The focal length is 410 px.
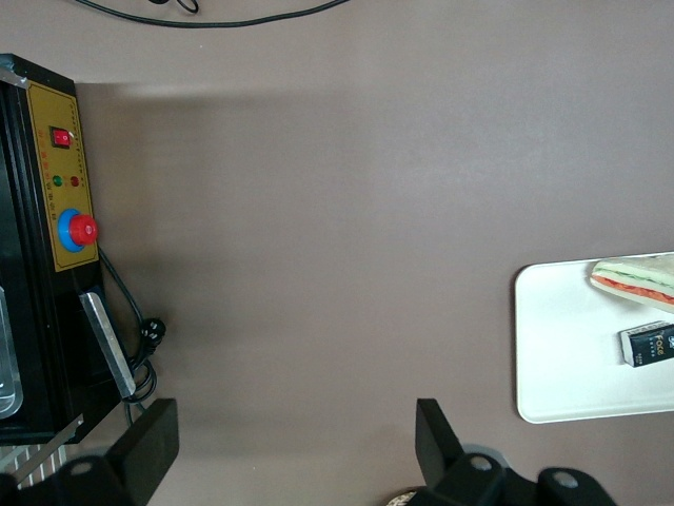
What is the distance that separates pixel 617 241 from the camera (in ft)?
1.994

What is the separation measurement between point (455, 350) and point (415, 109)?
36.2 centimetres

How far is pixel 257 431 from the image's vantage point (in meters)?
0.633

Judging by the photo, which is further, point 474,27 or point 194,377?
point 194,377

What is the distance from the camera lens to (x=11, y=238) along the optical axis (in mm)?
424

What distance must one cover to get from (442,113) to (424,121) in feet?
0.091

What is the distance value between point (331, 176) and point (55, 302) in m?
0.374

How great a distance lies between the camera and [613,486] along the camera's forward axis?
0.675 m

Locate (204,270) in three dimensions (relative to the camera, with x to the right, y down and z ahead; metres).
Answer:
(-0.196, 0.017, 0.591)

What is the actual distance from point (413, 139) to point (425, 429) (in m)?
0.511

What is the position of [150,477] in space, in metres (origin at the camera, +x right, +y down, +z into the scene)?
(-0.054, 0.062, 0.116)

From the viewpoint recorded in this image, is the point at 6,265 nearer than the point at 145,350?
Yes

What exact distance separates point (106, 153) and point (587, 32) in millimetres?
685

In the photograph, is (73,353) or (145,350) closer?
(73,353)

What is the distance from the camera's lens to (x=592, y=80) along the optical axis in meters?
0.574

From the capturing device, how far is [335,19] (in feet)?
1.800

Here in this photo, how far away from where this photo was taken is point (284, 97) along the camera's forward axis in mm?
562

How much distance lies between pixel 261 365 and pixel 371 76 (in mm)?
447

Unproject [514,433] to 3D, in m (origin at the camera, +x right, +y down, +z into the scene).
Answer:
(0.281, 0.282, 0.653)

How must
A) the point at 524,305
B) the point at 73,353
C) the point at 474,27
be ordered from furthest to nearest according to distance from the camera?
the point at 524,305
the point at 474,27
the point at 73,353

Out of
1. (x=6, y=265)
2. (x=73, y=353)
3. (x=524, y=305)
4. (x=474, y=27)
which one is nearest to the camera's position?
(x=6, y=265)

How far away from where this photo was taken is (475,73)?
0.565 meters

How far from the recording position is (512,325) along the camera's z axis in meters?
0.625
